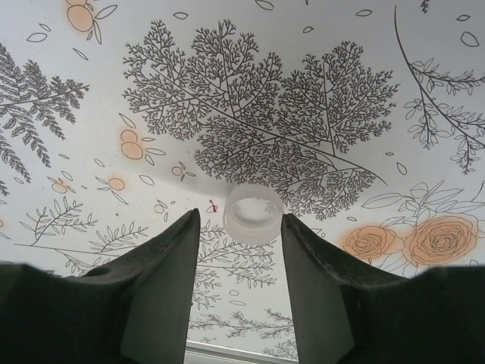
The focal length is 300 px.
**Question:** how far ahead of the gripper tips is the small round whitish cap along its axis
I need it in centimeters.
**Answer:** 1.2 cm.

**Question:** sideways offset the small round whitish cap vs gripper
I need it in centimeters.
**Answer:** Right by 0.8 cm.

